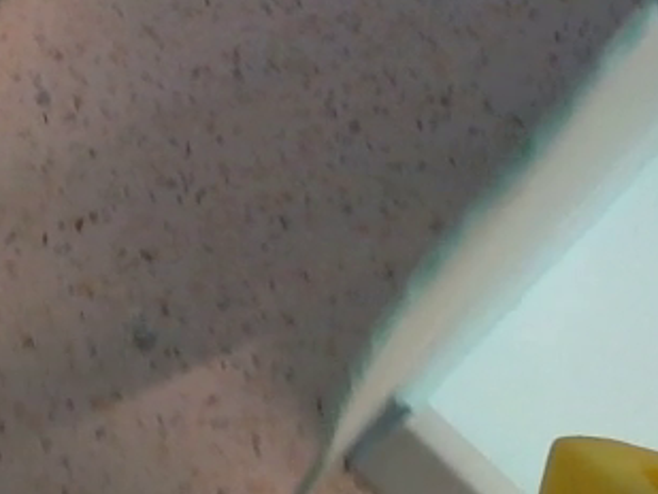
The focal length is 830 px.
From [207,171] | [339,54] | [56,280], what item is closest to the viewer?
[56,280]

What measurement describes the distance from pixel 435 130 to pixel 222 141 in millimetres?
60

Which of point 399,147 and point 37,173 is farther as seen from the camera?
point 399,147

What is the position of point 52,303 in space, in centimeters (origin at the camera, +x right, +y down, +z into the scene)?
(-6.6, 1.4, 19.2)

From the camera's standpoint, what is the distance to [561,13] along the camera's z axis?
0.265m

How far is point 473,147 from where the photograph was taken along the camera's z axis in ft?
0.777

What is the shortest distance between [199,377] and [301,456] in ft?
0.095

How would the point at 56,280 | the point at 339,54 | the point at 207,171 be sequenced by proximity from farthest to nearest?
the point at 339,54
the point at 207,171
the point at 56,280

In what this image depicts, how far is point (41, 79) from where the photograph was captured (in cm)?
21.7

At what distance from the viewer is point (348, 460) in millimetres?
190

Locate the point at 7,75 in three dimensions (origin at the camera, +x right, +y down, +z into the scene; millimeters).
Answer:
(-88, -47, 215)

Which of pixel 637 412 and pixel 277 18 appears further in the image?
pixel 277 18

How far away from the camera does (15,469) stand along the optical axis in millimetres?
176

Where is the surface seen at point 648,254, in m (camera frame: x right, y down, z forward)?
(0.083, 0.001, 0.232)

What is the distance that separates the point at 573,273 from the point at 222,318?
0.092 metres

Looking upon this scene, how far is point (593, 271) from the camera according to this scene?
0.226 metres

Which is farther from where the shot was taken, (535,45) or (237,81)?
(535,45)

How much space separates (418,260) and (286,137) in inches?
1.89

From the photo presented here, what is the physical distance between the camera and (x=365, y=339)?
8.11 inches

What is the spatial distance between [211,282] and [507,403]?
0.248ft

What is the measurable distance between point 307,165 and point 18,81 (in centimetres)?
8.2

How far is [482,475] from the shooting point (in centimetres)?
15.6

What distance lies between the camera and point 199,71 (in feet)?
0.749
